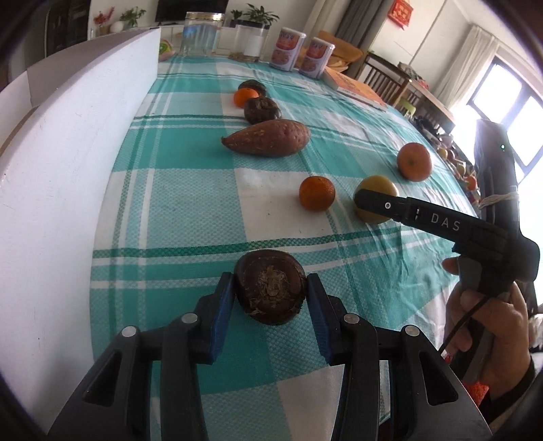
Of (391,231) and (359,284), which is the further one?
(391,231)

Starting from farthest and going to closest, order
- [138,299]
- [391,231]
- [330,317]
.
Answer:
[391,231] → [138,299] → [330,317]

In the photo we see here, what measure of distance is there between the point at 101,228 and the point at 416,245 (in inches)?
12.85

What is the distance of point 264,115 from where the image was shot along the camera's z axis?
0.746 feet

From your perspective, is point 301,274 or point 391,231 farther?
point 391,231

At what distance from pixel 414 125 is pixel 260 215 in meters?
0.979

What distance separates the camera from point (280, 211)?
17.7 centimetres

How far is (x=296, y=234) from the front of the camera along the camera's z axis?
0.169m

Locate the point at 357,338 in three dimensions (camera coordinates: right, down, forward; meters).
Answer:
(0.032, 0.041, 0.062)

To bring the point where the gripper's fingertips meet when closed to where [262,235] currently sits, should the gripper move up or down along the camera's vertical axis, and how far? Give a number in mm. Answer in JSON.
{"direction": "up", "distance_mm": 26}

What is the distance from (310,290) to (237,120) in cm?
22.0

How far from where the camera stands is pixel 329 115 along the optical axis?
0.333 metres

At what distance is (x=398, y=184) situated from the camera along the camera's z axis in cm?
27.9

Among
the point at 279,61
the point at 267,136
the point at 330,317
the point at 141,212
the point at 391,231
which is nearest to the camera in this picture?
the point at 330,317

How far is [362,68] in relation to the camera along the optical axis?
171.4 centimetres

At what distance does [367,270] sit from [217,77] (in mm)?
384

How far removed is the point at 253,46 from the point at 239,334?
0.564 meters

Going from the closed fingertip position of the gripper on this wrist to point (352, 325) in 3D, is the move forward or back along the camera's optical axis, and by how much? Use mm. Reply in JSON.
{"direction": "back", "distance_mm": 62}

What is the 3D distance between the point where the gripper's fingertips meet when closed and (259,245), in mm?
31

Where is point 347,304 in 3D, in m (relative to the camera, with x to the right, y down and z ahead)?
(0.062, 0.063, 0.148)

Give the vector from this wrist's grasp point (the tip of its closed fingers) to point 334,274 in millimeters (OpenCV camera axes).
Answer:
(53, 5, 29)

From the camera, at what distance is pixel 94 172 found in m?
0.118

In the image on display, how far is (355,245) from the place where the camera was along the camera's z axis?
0.181 m

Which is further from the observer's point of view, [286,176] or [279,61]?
[279,61]

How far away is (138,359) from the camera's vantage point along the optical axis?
0.167 feet

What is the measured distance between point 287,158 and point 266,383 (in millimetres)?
209

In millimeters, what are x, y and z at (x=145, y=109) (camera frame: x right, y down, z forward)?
(-160, -149, 208)
